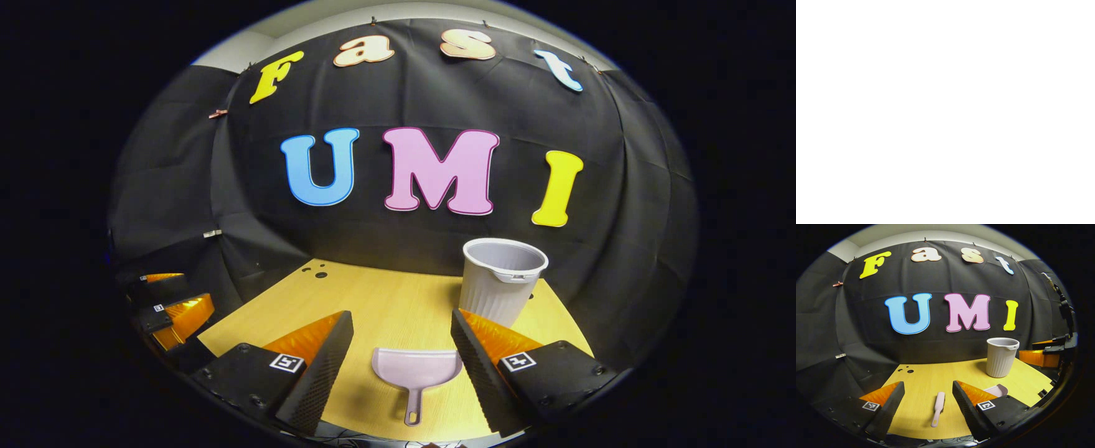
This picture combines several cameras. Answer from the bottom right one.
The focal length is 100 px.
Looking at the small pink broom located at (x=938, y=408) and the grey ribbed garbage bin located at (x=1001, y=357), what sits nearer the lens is the small pink broom.
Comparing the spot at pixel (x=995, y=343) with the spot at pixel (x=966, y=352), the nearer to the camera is the spot at pixel (x=995, y=343).
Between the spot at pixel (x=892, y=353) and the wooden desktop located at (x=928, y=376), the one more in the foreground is the wooden desktop located at (x=928, y=376).
